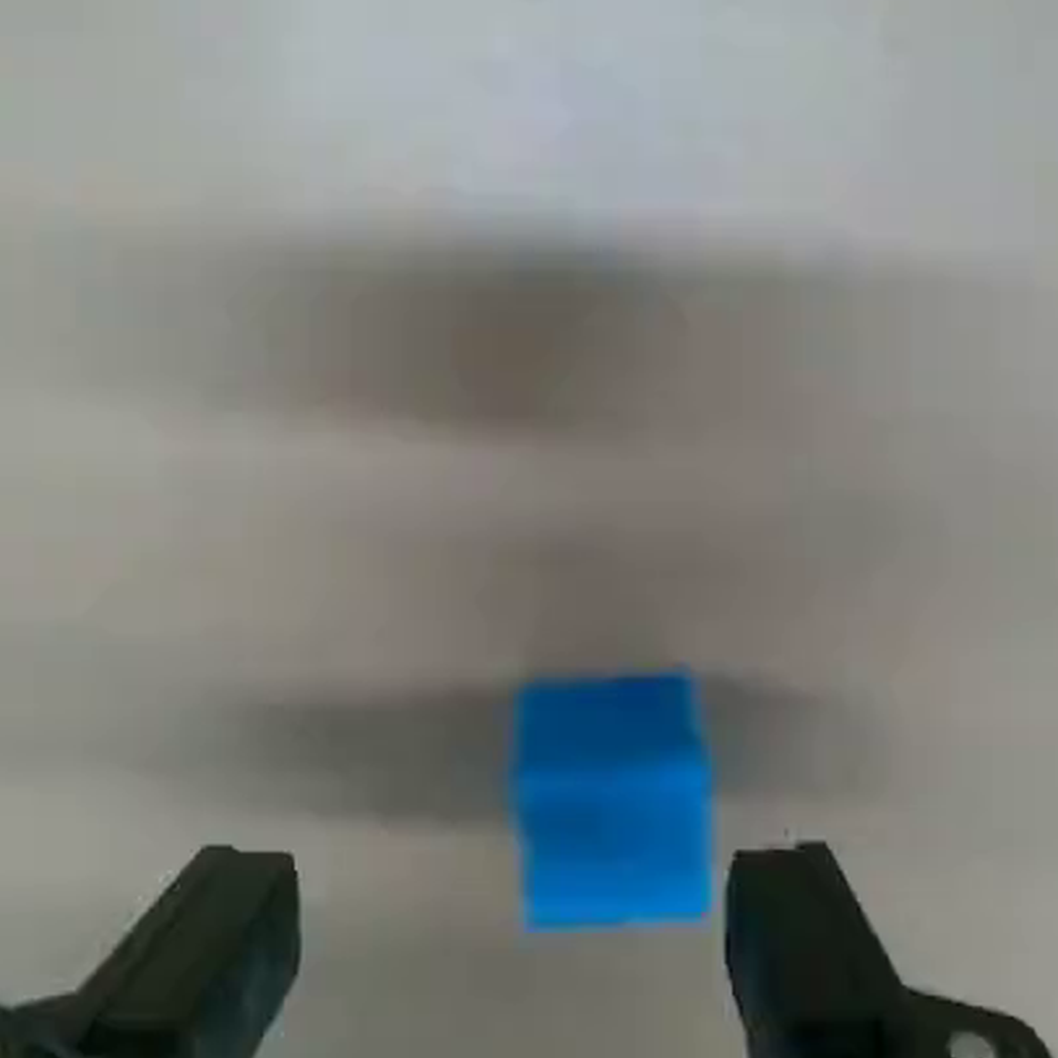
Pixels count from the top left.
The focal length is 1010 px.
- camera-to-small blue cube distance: 185 millimeters
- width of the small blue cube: 36 millimeters
